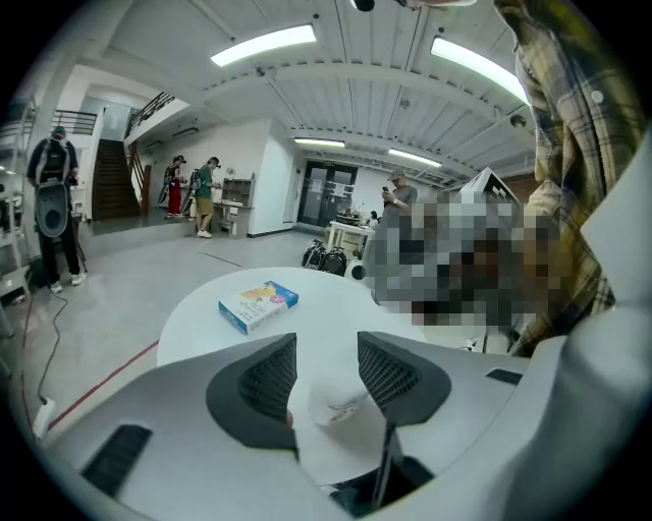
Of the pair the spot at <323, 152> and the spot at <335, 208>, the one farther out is the spot at <335, 208>.
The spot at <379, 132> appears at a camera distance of 2.7 metres.
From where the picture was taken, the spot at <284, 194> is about 4.1 metres away.
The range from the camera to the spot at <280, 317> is 0.3 metres.
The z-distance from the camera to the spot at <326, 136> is 3.1 metres.
